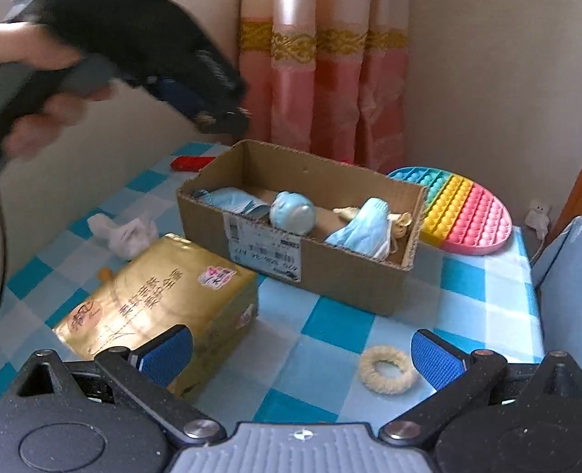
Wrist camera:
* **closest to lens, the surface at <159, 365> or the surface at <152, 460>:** The surface at <152, 460>
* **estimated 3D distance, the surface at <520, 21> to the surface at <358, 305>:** 40 in
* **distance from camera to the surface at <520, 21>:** 27 in
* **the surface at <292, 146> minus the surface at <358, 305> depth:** 11 in
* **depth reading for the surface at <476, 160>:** 39 in
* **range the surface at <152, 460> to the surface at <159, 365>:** 2 in
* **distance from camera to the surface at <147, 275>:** 9 in
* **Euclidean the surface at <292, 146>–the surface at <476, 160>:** 29 in
